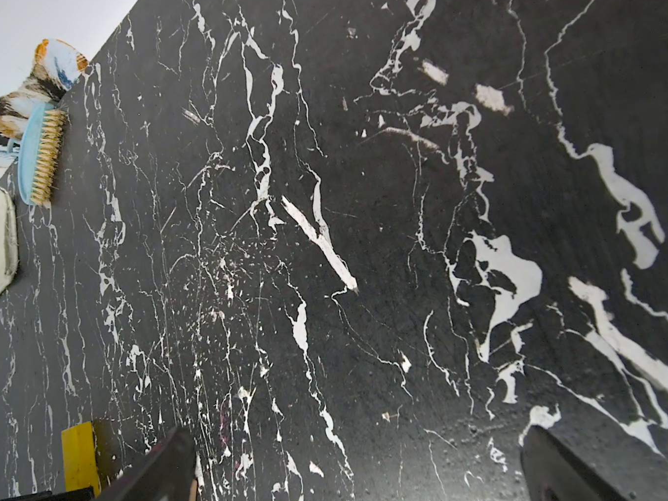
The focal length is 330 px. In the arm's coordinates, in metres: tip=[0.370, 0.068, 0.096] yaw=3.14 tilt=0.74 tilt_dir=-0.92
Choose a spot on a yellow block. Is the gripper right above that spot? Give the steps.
Yellow block: pixel (76, 436)
Where the gripper would land: (443, 376)
Gap right in the picture: about -0.363 m
Gap up in the picture: about -0.097 m
Picture right, in the arm's axes = (cos(yaw), sin(yaw)) = (cos(3.14), sin(3.14)) = (-1.000, 0.002)
Picture up, in the arm's axes = (-sin(yaw), cos(yaw)) = (-0.002, -1.000)
Move = gap right * picture right + gap up * picture up = -0.363 * (-1.000, 0.002) + (-0.097) * (-0.002, -1.000) = (0.363, 0.096) m
New position = tip + move = (0.370, 0.068) + (0.363, 0.096) = (0.733, 0.164) m
Distance to move = sqrt(0.363^2 + 0.096^2) = 0.375 m
Lined up (within 0.02 m)? 0.375 >= 0.02, so no
